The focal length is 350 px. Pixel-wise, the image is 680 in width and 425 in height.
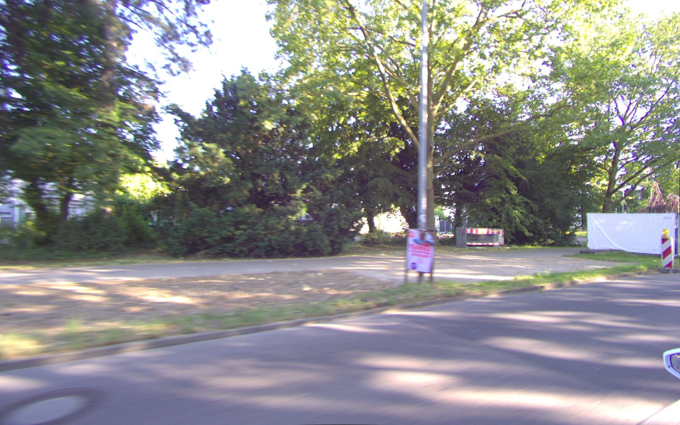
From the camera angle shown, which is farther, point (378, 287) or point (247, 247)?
point (247, 247)

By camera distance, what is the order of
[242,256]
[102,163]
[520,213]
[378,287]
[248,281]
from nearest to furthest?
[378,287] < [248,281] < [102,163] < [242,256] < [520,213]

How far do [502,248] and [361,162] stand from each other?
33.3 ft

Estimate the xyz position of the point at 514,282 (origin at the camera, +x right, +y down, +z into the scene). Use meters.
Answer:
(4.42, 1.68, 8.99)

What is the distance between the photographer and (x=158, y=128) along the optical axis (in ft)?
55.5

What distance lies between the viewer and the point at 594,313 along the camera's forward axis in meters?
6.53

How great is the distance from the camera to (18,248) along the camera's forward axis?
12.7 metres

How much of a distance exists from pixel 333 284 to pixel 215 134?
320 inches

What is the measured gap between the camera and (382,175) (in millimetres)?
20131

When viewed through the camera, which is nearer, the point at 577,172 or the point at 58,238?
the point at 58,238

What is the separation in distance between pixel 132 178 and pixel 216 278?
878cm

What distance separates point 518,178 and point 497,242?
522 cm

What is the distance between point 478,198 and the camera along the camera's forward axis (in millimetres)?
26364

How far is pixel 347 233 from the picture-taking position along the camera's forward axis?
1614 cm

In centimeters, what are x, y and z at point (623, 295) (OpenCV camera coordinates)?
(658, 181, 818)

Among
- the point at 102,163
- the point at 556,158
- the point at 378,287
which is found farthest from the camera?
the point at 556,158

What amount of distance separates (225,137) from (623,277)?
16.0 meters

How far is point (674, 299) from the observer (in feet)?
25.9

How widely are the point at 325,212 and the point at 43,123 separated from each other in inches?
445

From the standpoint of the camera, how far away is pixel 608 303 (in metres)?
7.39

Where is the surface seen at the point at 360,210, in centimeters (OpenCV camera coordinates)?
(91, -21, 1765)

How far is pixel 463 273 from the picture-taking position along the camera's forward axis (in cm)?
1076

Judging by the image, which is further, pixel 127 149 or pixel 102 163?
pixel 127 149
